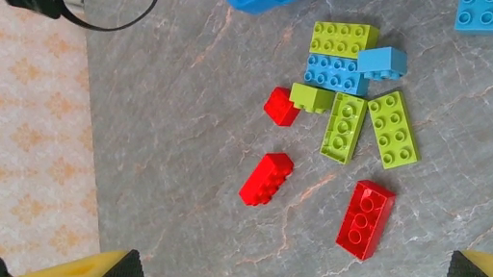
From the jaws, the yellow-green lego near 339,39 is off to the right as seen in the photo.
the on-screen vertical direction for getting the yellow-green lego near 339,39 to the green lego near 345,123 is down
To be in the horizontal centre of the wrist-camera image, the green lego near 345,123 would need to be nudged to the left.
